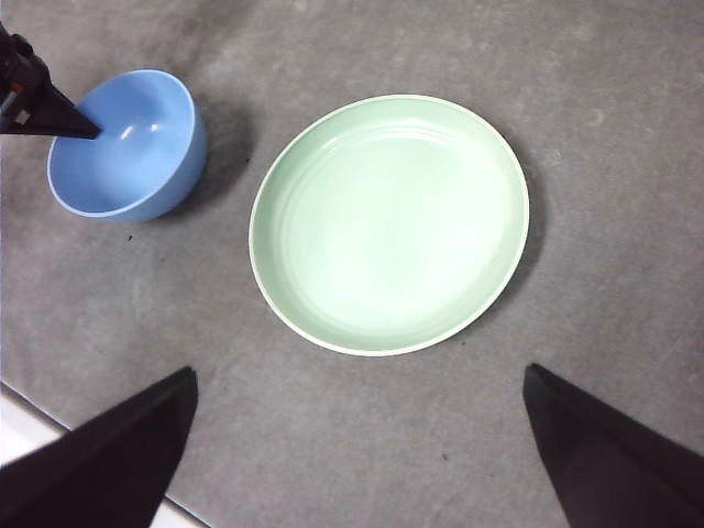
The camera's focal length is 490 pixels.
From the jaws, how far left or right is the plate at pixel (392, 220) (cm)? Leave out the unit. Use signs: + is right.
2.3
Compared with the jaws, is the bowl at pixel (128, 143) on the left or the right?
left
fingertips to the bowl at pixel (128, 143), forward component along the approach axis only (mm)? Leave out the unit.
357
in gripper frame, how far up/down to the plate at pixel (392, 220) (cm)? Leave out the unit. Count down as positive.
3.2
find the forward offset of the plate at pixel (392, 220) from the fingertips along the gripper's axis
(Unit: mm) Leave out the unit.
251
